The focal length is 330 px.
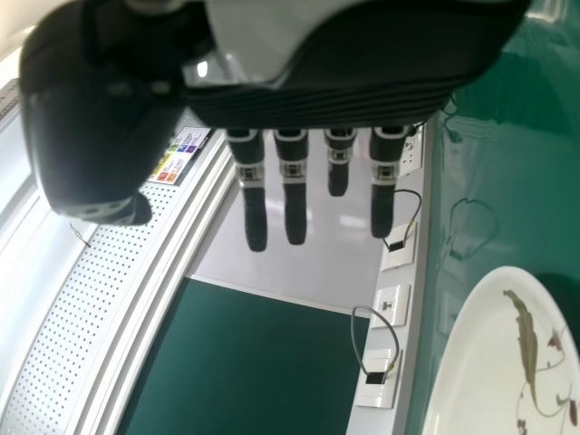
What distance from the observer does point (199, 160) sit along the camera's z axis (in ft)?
4.491

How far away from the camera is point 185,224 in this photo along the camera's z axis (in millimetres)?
1139

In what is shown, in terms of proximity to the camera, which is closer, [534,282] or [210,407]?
[534,282]

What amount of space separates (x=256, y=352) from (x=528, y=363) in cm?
76.3

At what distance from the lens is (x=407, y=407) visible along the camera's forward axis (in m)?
0.565

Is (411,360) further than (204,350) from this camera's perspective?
No

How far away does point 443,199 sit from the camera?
0.697 metres

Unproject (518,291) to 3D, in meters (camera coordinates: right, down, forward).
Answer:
(0.148, 0.065, 0.191)

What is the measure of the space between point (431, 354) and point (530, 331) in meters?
0.412

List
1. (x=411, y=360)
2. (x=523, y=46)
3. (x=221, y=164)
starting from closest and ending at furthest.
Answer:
(x=523, y=46) → (x=411, y=360) → (x=221, y=164)

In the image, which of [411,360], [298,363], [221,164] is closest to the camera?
[411,360]

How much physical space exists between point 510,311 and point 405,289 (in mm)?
586

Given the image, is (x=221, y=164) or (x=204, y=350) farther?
(x=221, y=164)

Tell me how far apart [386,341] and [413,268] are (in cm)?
19.6

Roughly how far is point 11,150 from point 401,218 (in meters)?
1.269

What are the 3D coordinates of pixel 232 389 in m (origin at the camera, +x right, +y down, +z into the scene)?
(-0.178, 0.487, 0.738)

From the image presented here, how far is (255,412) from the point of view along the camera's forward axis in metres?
0.692

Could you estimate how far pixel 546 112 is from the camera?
21.2cm

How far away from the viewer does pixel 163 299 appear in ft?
3.066

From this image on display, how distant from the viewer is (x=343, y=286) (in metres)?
0.931

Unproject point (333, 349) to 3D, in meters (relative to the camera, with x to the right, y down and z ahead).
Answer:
(0.079, 0.391, 0.790)

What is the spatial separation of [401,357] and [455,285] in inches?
10.83

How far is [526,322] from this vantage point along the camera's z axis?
0.180 metres
